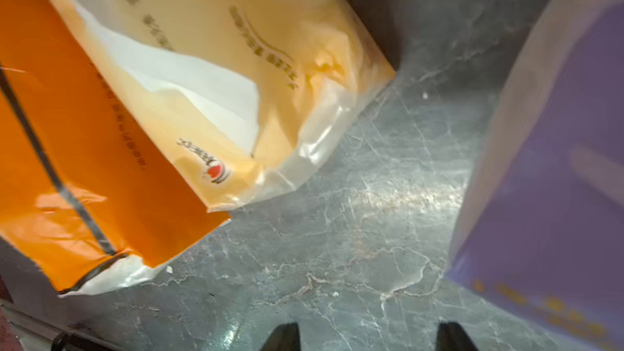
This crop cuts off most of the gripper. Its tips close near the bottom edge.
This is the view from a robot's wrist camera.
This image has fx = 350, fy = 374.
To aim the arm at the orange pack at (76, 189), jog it 12.9 centimetres left and 0.1 centimetres up.
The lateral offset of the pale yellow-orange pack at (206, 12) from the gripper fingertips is 5.2 centimetres left.
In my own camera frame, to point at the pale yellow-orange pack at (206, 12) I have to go up.
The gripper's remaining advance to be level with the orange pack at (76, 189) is 6.9 centimetres.
